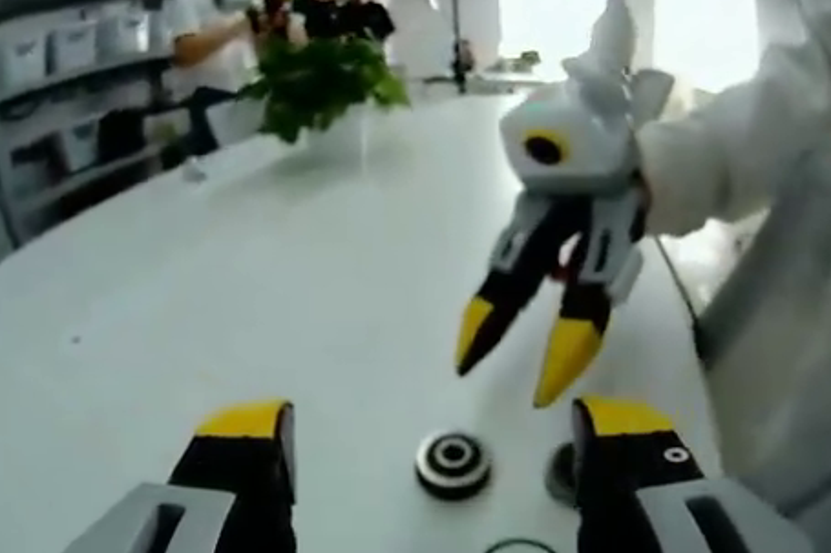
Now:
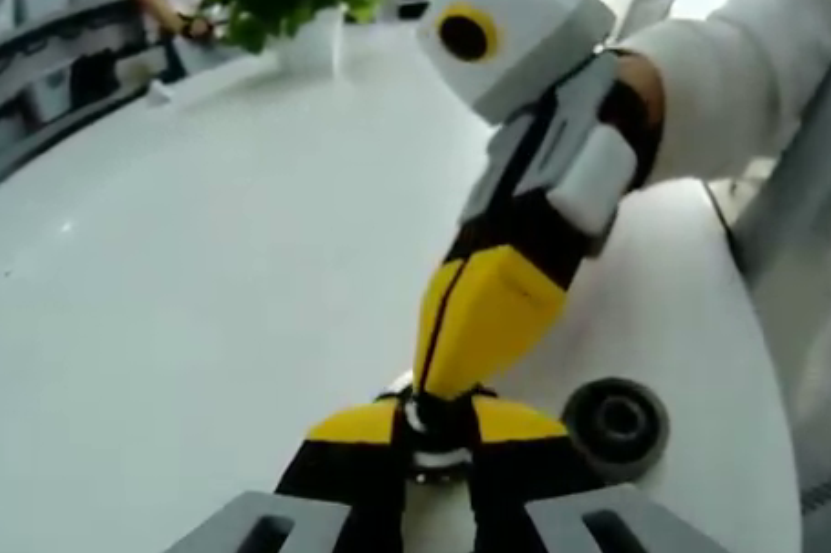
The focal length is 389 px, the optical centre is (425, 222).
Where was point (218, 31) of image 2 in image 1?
[247, 106]
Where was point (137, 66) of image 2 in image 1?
[164, 126]
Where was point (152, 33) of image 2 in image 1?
[177, 93]
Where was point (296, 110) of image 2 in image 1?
[335, 207]
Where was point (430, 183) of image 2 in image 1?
[457, 291]
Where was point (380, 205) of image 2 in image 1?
[420, 311]
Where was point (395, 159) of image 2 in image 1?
[428, 267]
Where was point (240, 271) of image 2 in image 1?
[316, 362]
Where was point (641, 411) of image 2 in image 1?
hidden
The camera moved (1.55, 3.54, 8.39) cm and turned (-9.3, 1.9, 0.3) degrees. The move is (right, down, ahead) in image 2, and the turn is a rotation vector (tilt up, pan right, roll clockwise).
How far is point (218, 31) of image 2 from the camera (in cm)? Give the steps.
In image 1: (247, 106)
Lens distortion: too large to triangulate
Depth ~ 105.7 cm
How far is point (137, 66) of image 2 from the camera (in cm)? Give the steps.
In image 1: (164, 126)
Lens distortion: too large to triangulate
Depth ~ 170.9 cm
